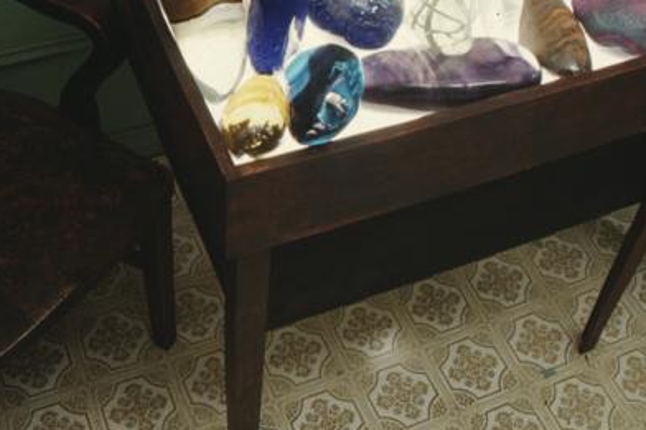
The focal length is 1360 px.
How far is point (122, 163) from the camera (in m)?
1.946
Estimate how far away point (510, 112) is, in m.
1.655
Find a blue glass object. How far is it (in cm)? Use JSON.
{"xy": [276, 4], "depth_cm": 158.0}
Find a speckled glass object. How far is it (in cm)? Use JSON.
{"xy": [627, 4], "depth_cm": 171.6}
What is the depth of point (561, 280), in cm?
248.3
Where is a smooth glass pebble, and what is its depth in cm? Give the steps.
Pixel: (447, 74)
Edges: (366, 81), (538, 66)
Size in pixels = √((538 − 366)² + (81 − 66)²) = 173 px
Physical size ≈ 20.6 cm
Distance = focal length × physical size ÷ size in pixels = 1360 × 20.6 ÷ 173 = 161.9 cm
